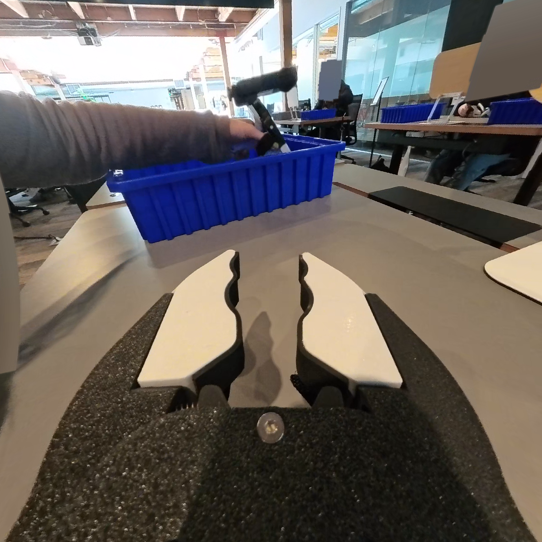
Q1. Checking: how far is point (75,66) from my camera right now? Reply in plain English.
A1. That's 489.4 centimetres.

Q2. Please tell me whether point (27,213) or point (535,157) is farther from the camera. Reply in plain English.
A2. Point (27,213), I'd say.

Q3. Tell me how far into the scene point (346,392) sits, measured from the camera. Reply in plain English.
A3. The camera is 6.3 centimetres from point (346,392).

